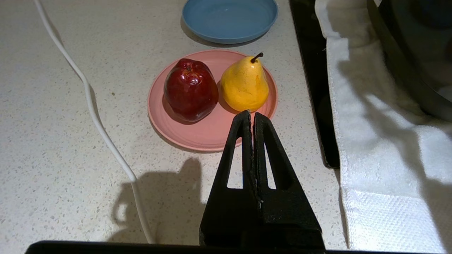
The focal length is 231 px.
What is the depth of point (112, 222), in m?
0.28
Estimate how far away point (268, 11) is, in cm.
50.1
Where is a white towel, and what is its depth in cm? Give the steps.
Position in the image: (370, 141)
Opposite edges: (335, 132), (437, 119)
Span in pixels = √((437 − 335)² + (132 − 119)²) = 103 px
Actual span ≈ 15.3 cm
Distance from the camera = focal length × actual span ÷ span in pixels = 231 × 15.3 ÷ 103 = 34.3 cm
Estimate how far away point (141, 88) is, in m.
0.40
